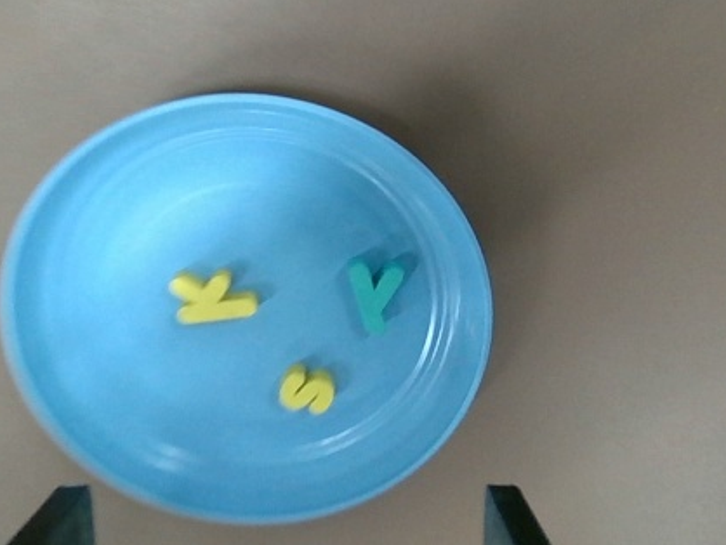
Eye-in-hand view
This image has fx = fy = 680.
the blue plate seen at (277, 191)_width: 19.7 centimeters
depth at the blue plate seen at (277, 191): 27.2 centimeters
